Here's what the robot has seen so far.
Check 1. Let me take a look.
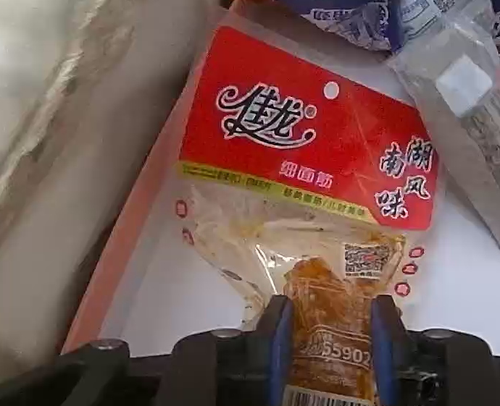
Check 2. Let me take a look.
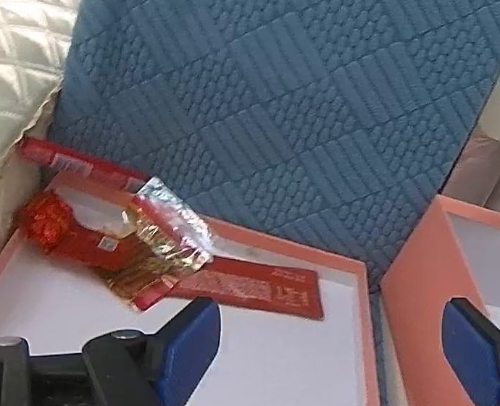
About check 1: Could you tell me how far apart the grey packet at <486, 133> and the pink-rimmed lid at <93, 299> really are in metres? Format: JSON {"answer_m": 0.155}
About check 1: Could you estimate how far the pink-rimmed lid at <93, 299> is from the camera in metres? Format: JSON {"answer_m": 0.157}
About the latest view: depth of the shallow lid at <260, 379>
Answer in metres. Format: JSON {"answer_m": 0.428}
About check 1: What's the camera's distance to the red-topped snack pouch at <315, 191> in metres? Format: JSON {"answer_m": 0.186}
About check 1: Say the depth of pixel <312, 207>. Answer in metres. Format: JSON {"answer_m": 0.184}
